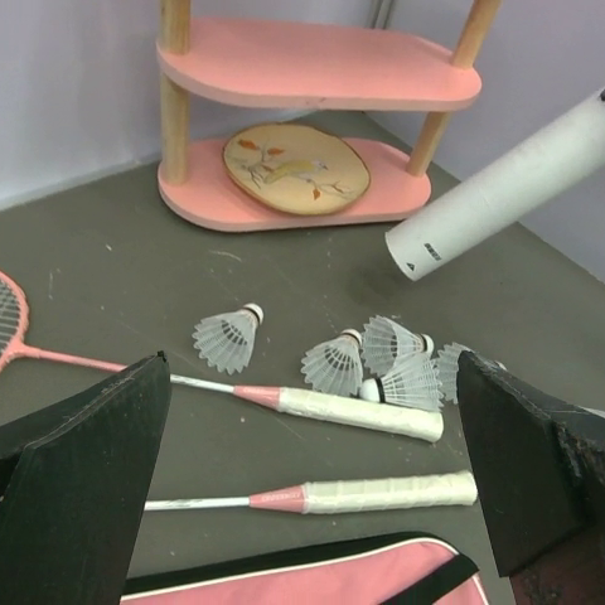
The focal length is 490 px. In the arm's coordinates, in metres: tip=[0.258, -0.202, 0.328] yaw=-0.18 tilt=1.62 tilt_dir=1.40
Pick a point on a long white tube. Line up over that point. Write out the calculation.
Long white tube: at (596, 132)
Where the gripper would land: (238, 599)
Offset right in the picture ≈ 0.264 m
Offset up in the picture ≈ 0.318 m
Picture right, in the arm's axes = (cos(yaw), sin(yaw)) = (cos(-0.18), sin(-0.18)) = (0.984, -0.179)
Picture up, in the arm's axes = (-sin(yaw), cos(yaw)) = (0.179, 0.984)
Move = offset right · picture right + offset up · picture up = 0.264 · (0.984, -0.179) + 0.318 · (0.179, 0.984) = (0.317, 0.266) m
Target = tip + move = (0.258, -0.202) + (0.317, 0.266) = (0.575, 0.064) m
Distance to move = √(0.317² + 0.266²) = 0.414 m
Lined up already (within 0.02 m)? 0.414 ≥ 0.02, so no
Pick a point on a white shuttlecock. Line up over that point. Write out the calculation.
White shuttlecock: at (223, 337)
Where the gripper would land: (238, 599)
Offset right in the picture ≈ -0.039 m
Offset up in the picture ≈ 0.216 m
Picture right, in the arm's axes = (cos(yaw), sin(yaw)) = (cos(-0.18), sin(-0.18)) = (0.984, -0.179)
Picture up, in the arm's axes = (-sin(yaw), cos(yaw)) = (0.179, 0.984)
Move = offset right · picture right + offset up · picture up = -0.039 · (0.984, -0.179) + 0.216 · (0.179, 0.984) = (0.000, 0.220) m
Target = tip + move = (0.258, -0.202) + (0.000, 0.220) = (0.258, 0.018) m
Distance to move = √(0.000² + 0.220²) = 0.220 m
Lined up already (within 0.02 m)? 0.220 ≥ 0.02, so no
